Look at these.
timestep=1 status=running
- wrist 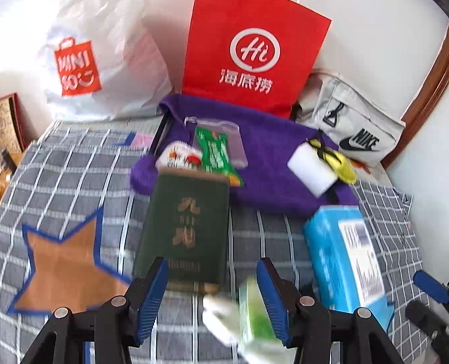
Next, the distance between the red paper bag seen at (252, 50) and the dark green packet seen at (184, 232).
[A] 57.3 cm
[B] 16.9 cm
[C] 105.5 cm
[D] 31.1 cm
D
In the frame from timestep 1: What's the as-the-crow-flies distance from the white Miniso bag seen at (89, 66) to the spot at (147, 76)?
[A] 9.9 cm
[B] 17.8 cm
A
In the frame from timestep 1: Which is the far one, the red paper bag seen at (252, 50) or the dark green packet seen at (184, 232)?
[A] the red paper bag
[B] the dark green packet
A
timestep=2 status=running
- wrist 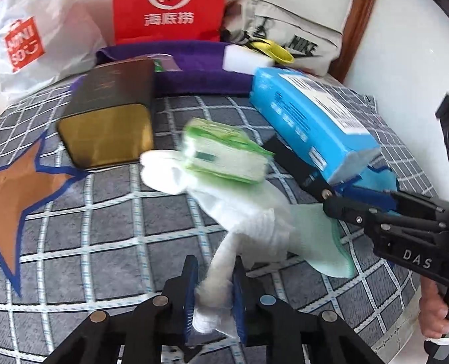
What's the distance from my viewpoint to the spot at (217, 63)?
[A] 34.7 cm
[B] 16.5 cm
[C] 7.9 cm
A
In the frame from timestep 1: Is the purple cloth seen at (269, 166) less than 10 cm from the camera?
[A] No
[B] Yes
A
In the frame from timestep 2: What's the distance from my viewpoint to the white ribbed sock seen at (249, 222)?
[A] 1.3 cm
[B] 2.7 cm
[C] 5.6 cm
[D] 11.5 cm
D
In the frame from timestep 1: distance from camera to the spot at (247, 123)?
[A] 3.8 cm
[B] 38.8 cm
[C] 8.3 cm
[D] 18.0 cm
B
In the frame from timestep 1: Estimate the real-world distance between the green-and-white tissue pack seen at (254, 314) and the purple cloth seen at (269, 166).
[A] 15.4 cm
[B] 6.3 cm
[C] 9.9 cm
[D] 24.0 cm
D
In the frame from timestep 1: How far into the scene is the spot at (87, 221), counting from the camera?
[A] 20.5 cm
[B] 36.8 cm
A
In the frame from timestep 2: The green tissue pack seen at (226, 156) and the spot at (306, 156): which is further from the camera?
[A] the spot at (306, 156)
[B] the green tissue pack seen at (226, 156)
A
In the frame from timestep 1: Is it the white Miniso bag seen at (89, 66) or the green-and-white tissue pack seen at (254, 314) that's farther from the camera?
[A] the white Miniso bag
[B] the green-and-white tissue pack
A
